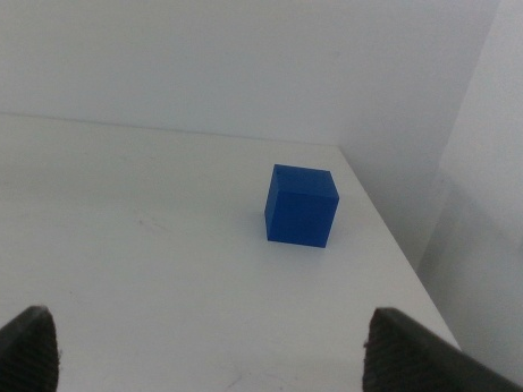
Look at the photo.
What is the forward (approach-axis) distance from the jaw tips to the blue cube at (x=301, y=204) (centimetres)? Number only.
30.5
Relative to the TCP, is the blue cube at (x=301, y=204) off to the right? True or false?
True
